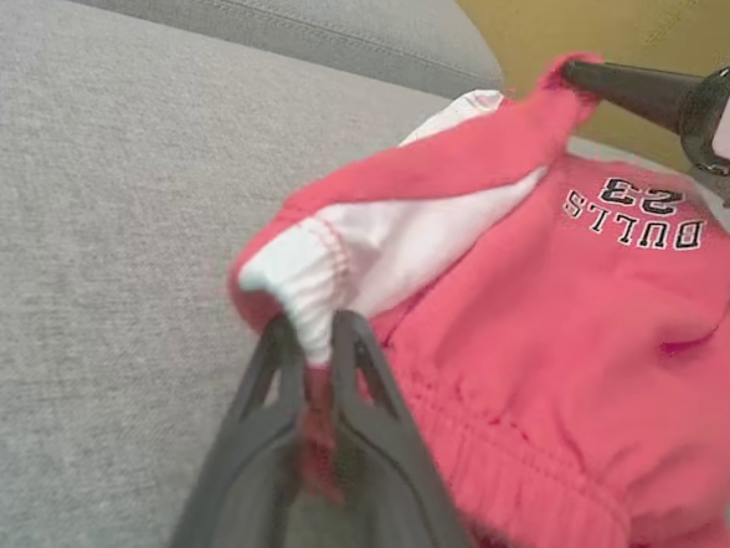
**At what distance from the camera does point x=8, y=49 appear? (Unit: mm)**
181 millimeters.

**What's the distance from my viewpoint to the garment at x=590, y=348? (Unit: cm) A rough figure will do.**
16 centimeters.

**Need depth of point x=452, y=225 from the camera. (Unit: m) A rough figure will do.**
0.16 meters.

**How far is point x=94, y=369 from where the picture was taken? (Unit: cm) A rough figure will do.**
12 centimeters.

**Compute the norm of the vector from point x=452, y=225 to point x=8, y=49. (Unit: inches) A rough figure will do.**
6 inches.

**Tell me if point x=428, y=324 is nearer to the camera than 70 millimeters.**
Nope.

